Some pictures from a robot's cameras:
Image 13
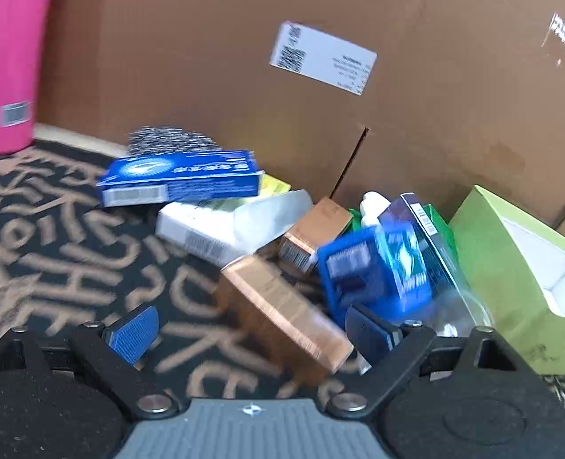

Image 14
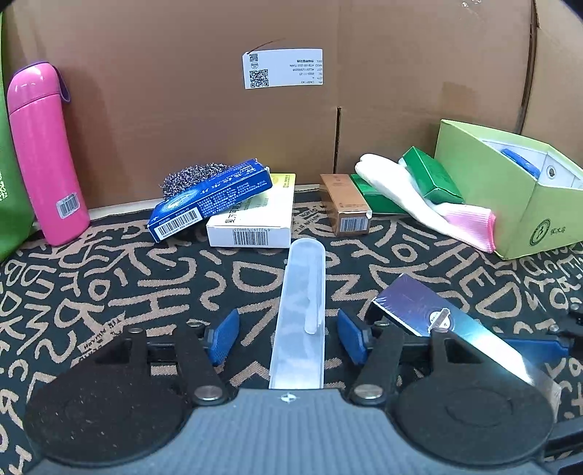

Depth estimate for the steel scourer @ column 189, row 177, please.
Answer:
25.6 centimeters
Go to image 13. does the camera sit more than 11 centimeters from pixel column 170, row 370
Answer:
Yes
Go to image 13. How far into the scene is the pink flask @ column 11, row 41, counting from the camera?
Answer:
15.8 centimeters
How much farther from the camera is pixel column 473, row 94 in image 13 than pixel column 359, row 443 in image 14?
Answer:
21.1 centimeters
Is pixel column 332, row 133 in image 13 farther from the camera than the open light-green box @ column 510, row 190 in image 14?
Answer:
Yes
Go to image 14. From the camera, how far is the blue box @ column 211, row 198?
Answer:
20.9 centimeters
